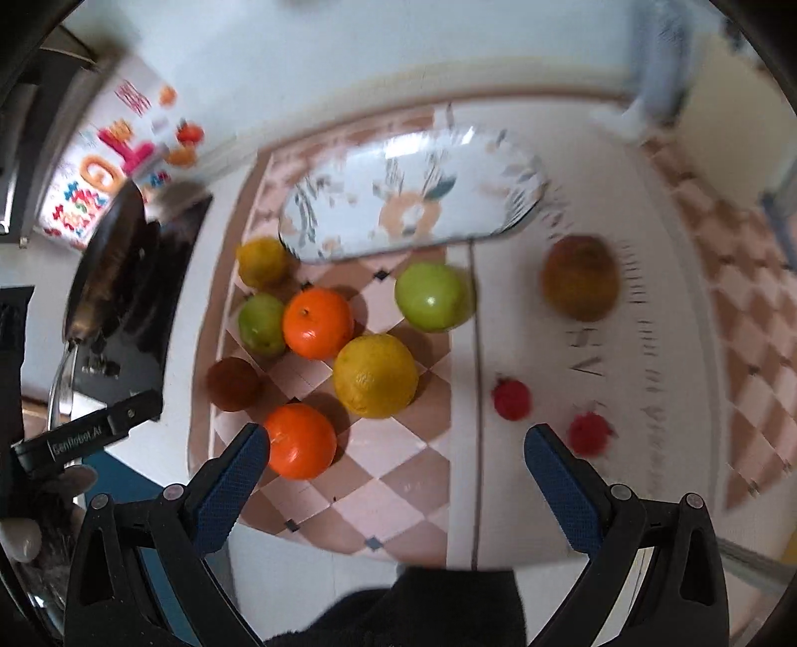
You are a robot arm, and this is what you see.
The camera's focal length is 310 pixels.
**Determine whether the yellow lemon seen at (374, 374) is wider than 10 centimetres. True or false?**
false

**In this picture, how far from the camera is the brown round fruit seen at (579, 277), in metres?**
~0.178 metres

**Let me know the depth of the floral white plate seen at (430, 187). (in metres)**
~0.293 metres

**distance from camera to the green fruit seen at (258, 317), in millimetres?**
~264 millimetres

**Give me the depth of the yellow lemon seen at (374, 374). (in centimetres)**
~21.0 centimetres

